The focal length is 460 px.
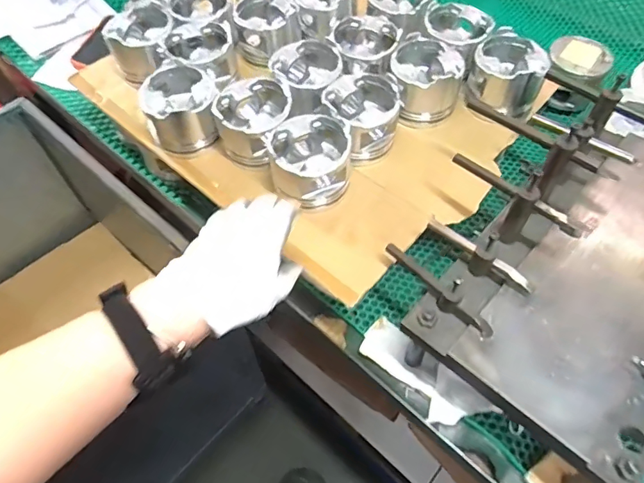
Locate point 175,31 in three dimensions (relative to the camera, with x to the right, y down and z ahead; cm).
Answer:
(-22.5, -32.1, 71.1)

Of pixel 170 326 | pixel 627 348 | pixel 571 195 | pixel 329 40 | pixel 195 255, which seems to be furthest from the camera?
pixel 329 40

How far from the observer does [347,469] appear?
1286 mm

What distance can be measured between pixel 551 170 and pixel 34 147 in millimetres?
1138

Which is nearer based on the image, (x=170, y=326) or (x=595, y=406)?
(x=170, y=326)

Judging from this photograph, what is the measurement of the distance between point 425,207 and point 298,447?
39.11 inches

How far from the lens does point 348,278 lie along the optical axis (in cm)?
55.4

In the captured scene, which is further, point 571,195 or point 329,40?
point 329,40

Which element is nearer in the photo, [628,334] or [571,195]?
[628,334]

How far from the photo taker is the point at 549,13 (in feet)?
3.574

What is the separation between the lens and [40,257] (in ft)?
4.344

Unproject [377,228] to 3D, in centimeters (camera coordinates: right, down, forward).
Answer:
(7.2, -1.7, 60.4)

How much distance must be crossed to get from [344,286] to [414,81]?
0.314m

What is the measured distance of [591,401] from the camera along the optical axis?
0.445 m

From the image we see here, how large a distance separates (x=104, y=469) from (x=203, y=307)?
49.1 centimetres

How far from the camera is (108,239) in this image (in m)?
1.394

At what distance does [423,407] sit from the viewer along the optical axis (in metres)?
0.564

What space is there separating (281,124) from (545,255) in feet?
1.179

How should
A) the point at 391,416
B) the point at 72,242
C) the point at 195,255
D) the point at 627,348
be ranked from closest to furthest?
the point at 195,255
the point at 627,348
the point at 391,416
the point at 72,242

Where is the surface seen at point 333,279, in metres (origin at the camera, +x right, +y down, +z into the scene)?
(0.014, 0.045, 0.553)

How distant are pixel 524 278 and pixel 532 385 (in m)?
0.111

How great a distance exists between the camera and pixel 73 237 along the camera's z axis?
53.73 inches

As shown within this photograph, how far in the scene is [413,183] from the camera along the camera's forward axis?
63.4 centimetres
